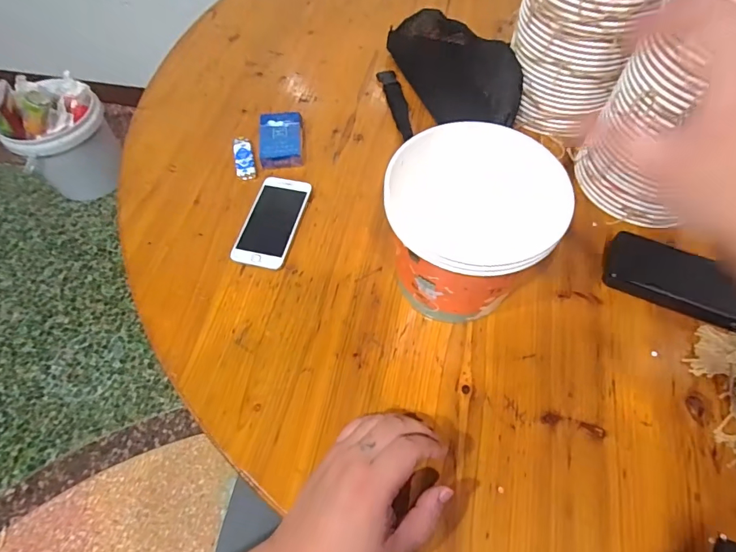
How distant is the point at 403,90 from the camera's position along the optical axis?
0.68 m

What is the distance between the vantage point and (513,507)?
396 millimetres

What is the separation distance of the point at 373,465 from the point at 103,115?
5.095 feet

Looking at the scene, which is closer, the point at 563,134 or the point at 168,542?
the point at 563,134

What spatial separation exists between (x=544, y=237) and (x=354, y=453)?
0.24 metres

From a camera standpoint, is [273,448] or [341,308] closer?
[273,448]

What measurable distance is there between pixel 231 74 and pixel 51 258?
111.9cm

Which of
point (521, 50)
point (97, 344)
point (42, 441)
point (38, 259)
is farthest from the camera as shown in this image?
point (38, 259)

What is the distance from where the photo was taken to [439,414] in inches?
17.25

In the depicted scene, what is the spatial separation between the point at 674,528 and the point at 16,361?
1543mm

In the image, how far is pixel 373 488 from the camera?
1.075 feet

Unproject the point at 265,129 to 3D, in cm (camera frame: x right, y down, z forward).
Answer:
(-14.2, -20.3, 60.8)

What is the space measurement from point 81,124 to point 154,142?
39.36 inches

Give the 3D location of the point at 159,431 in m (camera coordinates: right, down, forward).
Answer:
(-0.551, 0.412, 1.167)

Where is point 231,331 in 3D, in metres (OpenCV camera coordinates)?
(-0.149, 0.060, 0.481)

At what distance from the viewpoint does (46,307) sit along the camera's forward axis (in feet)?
4.36

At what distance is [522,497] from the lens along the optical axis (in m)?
0.40

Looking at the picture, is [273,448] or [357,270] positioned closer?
[273,448]

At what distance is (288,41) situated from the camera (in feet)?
2.45

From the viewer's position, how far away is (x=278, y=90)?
68.8cm

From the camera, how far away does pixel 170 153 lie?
611 mm

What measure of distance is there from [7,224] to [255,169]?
141.6 centimetres

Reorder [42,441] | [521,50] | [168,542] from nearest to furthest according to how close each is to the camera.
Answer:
[521,50] < [168,542] < [42,441]
